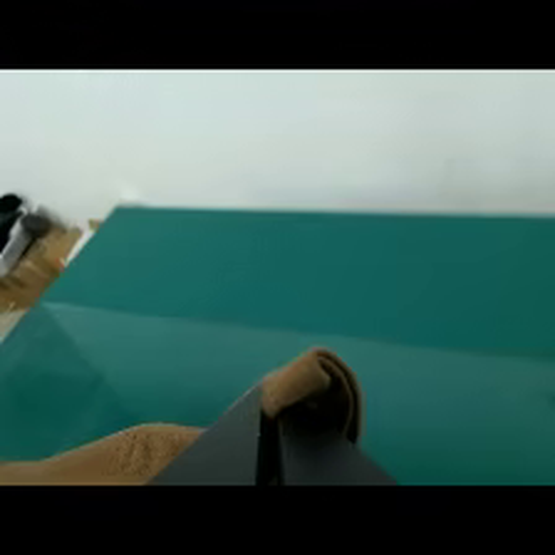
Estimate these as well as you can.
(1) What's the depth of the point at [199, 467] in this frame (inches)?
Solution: 5.3
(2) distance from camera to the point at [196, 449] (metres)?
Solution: 0.143
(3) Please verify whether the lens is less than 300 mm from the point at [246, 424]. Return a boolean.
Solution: true
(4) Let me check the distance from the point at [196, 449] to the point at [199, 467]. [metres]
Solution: 0.008
